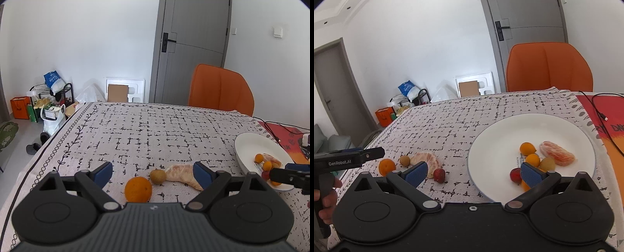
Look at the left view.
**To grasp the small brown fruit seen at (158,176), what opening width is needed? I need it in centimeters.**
Just about 2.6 cm.

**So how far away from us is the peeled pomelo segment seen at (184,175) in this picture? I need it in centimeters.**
I'd estimate 23.0 cm.

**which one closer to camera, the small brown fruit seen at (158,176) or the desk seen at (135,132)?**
The small brown fruit is closer to the camera.

